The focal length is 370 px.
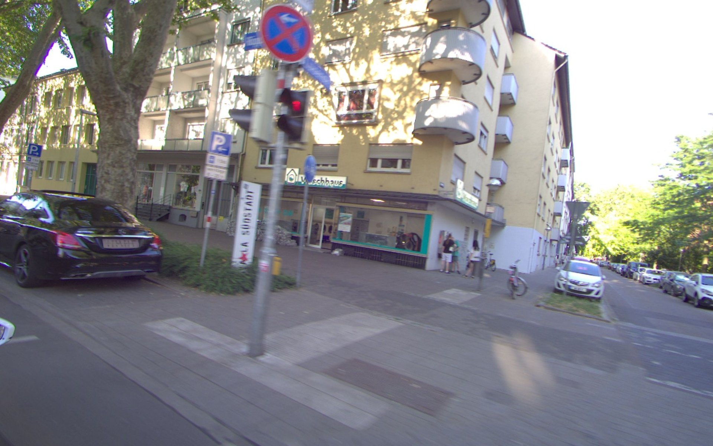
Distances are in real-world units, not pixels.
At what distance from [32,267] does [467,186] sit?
60.3 ft

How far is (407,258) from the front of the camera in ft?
53.9

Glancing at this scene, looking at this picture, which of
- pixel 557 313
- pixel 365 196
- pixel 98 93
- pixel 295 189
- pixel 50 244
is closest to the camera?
pixel 50 244

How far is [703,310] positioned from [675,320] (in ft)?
23.7

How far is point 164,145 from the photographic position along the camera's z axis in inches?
1028

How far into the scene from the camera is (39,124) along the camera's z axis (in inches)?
1534

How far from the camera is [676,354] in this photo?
688 cm

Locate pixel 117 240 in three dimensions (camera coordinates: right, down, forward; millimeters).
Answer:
(-3802, 116, 5802)

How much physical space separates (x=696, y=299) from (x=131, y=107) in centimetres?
2506

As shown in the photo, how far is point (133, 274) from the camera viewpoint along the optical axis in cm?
598

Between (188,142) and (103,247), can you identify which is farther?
(188,142)

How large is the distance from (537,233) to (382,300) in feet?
75.3

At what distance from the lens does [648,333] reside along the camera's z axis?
8.84 meters

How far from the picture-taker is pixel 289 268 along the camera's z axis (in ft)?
39.0

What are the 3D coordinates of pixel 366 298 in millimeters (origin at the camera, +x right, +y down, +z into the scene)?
(192, 1437, 8382)

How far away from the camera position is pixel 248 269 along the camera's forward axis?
7589 mm

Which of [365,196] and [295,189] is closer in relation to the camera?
[365,196]

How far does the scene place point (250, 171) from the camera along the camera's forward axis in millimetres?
22112

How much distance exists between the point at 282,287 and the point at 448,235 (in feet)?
35.5

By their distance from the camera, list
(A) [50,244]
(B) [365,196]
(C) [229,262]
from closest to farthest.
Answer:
(A) [50,244], (C) [229,262], (B) [365,196]

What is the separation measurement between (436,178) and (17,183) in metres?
49.5

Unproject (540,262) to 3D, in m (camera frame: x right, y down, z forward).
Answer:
(15.80, 2.45, 31.78)

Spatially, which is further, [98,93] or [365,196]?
[365,196]
